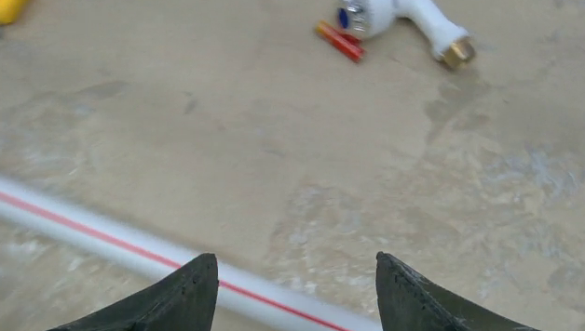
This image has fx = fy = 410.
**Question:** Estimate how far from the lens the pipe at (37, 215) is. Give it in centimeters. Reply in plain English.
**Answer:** The depth of the pipe at (37, 215) is 24.1 centimeters.

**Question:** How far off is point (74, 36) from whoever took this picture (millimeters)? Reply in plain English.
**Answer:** Point (74, 36) lies at roughly 313 millimeters from the camera.

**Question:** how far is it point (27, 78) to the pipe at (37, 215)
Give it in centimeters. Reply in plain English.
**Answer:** The real-world distance between point (27, 78) and the pipe at (37, 215) is approximately 11.7 centimeters.

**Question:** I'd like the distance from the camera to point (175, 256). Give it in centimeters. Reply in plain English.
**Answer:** Point (175, 256) lies at roughly 23.2 centimeters from the camera.

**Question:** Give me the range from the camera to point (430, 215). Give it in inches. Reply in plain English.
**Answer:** Point (430, 215) sits 10.5 inches from the camera.

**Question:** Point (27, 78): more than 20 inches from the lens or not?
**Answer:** No

